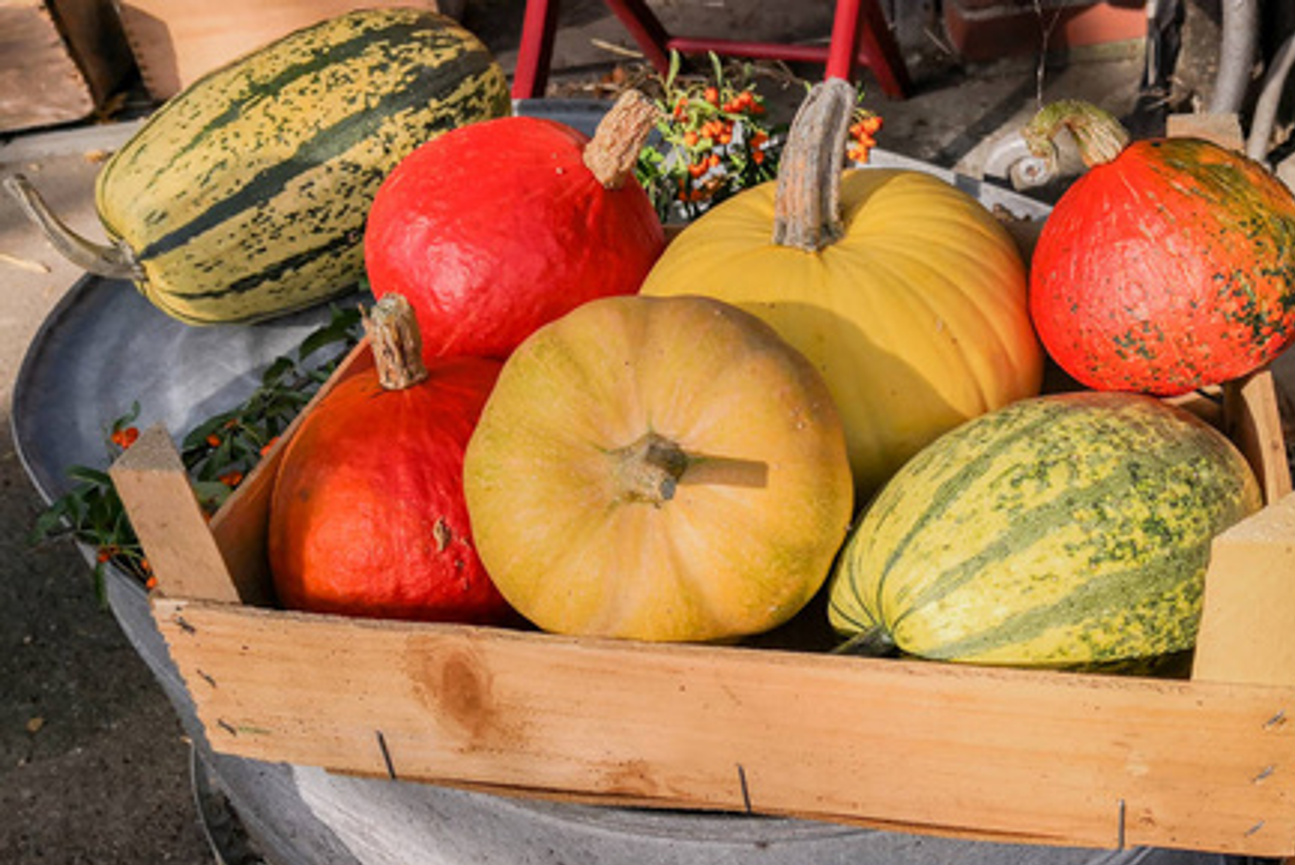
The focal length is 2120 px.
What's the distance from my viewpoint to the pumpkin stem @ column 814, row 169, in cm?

102.8

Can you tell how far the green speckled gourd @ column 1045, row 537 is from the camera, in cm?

92.3

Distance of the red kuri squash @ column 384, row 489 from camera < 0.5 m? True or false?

false

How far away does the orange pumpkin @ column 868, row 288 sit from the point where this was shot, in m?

1.019

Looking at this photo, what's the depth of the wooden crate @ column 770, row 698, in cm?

91.5

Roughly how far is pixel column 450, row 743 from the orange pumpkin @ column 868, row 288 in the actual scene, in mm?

292

